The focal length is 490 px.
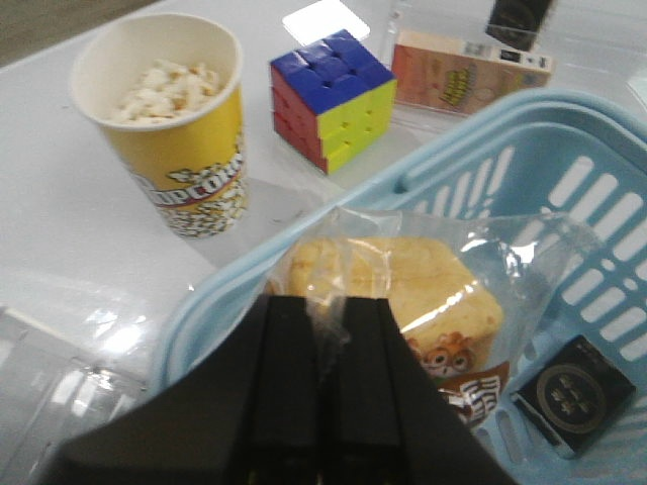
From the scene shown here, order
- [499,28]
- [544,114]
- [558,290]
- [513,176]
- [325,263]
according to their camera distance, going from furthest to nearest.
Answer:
[499,28], [558,290], [513,176], [544,114], [325,263]

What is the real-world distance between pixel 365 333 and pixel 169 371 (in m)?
0.160

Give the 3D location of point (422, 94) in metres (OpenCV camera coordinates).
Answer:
(0.105, -0.134, 0.532)

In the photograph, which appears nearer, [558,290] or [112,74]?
[112,74]

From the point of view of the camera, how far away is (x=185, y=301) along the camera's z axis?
247 millimetres

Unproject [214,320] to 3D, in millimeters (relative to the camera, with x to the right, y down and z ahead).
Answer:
(-57, 52, 256)

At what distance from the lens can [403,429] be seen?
73 mm

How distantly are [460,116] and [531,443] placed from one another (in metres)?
0.327

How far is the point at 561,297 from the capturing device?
40.9cm

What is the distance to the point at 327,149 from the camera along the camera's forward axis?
0.477 meters

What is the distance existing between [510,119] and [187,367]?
236mm

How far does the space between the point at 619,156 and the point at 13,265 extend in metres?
0.507

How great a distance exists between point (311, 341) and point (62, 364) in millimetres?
402

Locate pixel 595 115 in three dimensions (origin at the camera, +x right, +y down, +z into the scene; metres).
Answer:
(0.168, -0.065, 0.309)

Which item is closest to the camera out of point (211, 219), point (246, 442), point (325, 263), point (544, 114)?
point (246, 442)

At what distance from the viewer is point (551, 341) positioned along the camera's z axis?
0.411 metres

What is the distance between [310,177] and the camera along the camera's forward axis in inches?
20.20

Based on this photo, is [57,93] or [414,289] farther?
[57,93]

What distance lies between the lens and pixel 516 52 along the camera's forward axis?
47.7 cm

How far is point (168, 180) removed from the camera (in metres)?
0.380

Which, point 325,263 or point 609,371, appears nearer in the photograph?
point 325,263

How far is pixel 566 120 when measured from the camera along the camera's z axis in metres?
0.321

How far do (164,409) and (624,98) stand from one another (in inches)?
24.69
